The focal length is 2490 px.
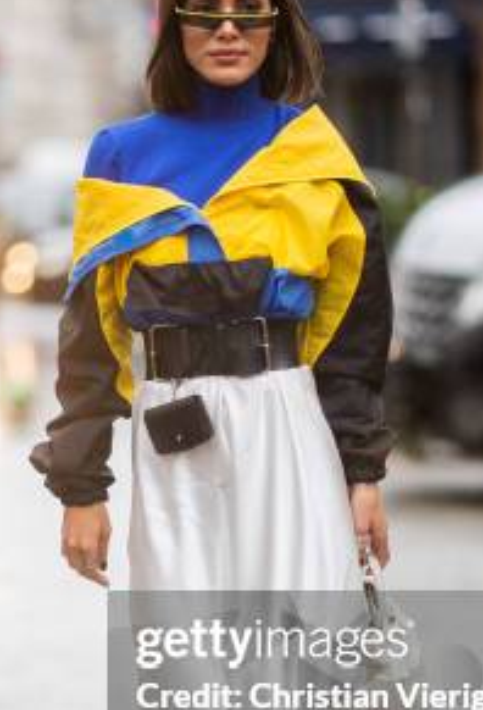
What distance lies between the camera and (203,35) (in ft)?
13.0

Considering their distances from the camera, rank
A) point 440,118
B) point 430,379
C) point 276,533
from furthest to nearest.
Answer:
point 440,118, point 430,379, point 276,533

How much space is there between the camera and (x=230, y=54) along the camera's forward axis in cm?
397

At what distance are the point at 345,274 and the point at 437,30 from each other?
28876 mm

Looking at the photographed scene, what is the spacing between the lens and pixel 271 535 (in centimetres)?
390

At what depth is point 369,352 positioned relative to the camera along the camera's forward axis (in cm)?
408

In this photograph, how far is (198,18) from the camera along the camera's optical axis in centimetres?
398

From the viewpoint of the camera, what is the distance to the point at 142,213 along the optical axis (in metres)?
3.91

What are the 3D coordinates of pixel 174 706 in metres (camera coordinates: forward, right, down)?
(3.93, -0.11, 0.56)

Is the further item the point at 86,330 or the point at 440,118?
the point at 440,118

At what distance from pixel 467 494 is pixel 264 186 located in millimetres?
7666

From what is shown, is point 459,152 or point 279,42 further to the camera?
point 459,152

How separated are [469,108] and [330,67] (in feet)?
7.52

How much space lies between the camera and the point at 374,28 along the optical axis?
33.2 m

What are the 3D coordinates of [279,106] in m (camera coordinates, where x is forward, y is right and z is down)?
(4.04, 0.06, -0.40)

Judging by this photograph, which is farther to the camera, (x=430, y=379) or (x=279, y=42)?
(x=430, y=379)

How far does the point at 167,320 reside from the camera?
13.0 ft

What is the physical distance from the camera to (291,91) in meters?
4.06

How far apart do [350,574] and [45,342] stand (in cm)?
2008

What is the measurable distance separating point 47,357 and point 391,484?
10.4 meters

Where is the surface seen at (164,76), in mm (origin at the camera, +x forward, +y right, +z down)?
(4026, -124, -448)

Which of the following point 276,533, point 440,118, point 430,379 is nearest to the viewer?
point 276,533

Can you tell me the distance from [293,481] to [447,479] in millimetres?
8232
